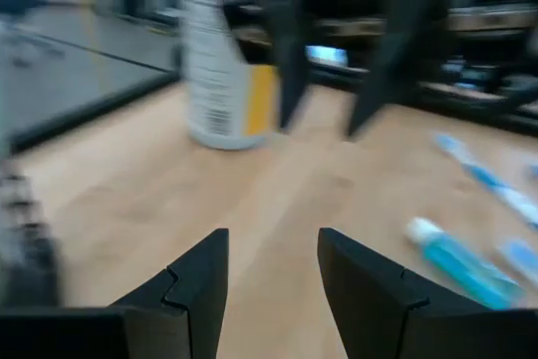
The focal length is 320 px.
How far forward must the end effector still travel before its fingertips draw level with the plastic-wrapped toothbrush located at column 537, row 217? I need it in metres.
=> 0.204 metres
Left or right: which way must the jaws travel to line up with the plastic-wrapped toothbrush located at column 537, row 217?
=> right
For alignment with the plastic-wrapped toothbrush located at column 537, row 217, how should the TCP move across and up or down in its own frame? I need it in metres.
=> 0.296 metres right, 0.092 metres down
